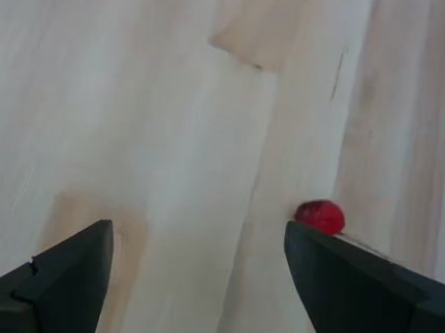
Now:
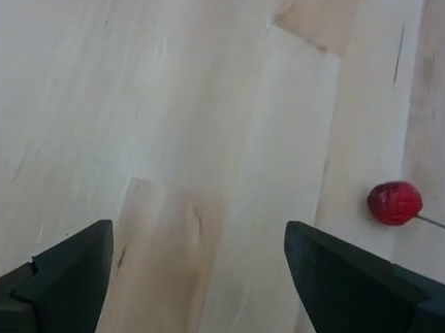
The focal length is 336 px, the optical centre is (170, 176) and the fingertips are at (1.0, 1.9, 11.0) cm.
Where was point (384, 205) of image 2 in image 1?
[307, 223]
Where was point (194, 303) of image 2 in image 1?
[116, 310]
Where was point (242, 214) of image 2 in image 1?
[167, 228]
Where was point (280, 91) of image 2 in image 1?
[212, 109]
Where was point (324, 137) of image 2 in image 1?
[256, 154]
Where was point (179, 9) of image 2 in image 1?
[113, 27]
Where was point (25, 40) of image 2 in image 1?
out of view
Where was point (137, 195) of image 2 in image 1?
[63, 206]
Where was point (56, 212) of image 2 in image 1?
out of view
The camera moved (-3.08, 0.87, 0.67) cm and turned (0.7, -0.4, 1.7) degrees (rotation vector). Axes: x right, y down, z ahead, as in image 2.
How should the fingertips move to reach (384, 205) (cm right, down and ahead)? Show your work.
In image 1: (307, 223)
Lens distortion: small
With the camera's turn undone = (307, 223) rotated by (-0.7, 0.4, -1.7) degrees = (311, 223)
Parallax in x = 311 - 384 = -73 px
Pixels from centre = 311 - 170 = 141 px
Depth = (focal length * move right - pixels from centre * move ahead) / parallax = (336 * (-3.08) - 141 * 0.67) / (-73) = (-1034.88 - 94.47) / (-73) = -1129.35 / (-73) = 15.5 cm
Right of the camera ≈ 10.0 cm
Down from the camera ≈ 1.4 cm
From the fingertips = (right, down, depth) - fingertips = (10.0, 1.4, 15.5) - (1.0, 1.9, 11.0) = (9.0, -0.5, 4.5) cm
Would the fingertips close on that exact spot? no
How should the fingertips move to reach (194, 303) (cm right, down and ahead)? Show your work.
In image 1: (116, 310)
Lens distortion: small
With the camera's turn undone = (116, 310) rotated by (-0.7, 0.4, -1.7) degrees = (122, 316)
Parallax in x = 122 - 194 = -72 px
Pixels from centre = 122 - 170 = -48 px
Depth = (focal length * move right - pixels from centre * move ahead) / parallax = (336 * (-3.08) - (-48) * 0.67) / (-72) = (-1034.88 - (-32.16)) / (-72) = -1002.72 / (-72) = 13.9 cm
Right of the camera = (x - centre x) * depth / focal length = (194 - 170) * 13.9 / 336 = 1.0 cm
Down from the camera = (y - centre y) * depth / focal length = (303 - 176) * 13.9 / 336 = 5.3 cm
From the fingertips = (right, down, depth) - fingertips = (1.0, 5.3, 13.9) - (1.0, 1.9, 11.0) = (0.0, 3.4, 2.9) cm
Would the fingertips close on that exact spot? no
